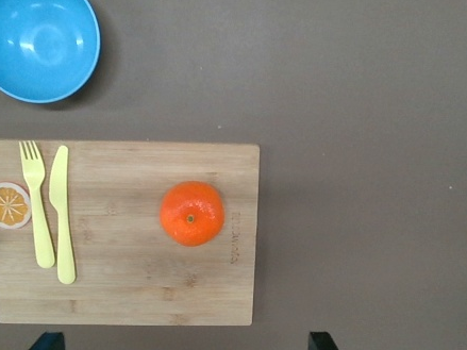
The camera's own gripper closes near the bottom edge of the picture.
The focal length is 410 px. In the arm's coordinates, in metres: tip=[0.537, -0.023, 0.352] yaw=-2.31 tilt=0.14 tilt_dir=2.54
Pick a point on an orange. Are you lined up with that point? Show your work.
Orange: pixel (193, 212)
Spot straight below the gripper: (199, 173)
Error right in the image: about -0.007 m
Error up in the image: about -0.031 m
Image right, in the arm's axes = (cos(yaw), sin(yaw)) = (cos(-2.31), sin(-2.31)) = (-0.674, -0.739)
Image up, in the arm's axes = (-sin(yaw), cos(yaw)) = (0.739, -0.674)
Move = error right * image right + error up * image up = -0.007 * (-0.674, -0.739) + (-0.031) * (0.739, -0.674) = (-0.018, 0.026) m
New position = tip + move = (0.537, -0.023) + (-0.018, 0.026) = (0.519, 0.003) m
Length of the move = sqrt((-0.018)^2 + 0.026^2) = 0.032 m
Lined up (within 0.02 m)? 0.032 >= 0.02, so no
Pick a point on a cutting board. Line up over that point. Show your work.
Cutting board: pixel (138, 277)
Spot straight below the gripper: (199, 173)
Error right in the image: about -0.081 m
Error up in the image: about -0.131 m
Image right, in the arm's axes = (cos(yaw), sin(yaw)) = (cos(-2.31), sin(-2.31)) = (-0.674, -0.739)
Image up, in the arm's axes = (-sin(yaw), cos(yaw)) = (0.739, -0.674)
Move = error right * image right + error up * image up = -0.081 * (-0.674, -0.739) + (-0.131) * (0.739, -0.674) = (-0.042, 0.148) m
New position = tip + move = (0.537, -0.023) + (-0.042, 0.148) = (0.495, 0.125) m
Length of the move = sqrt((-0.042)^2 + 0.148^2) = 0.154 m
Lined up before moving (within 0.02 m)? 0.154 >= 0.02, so no
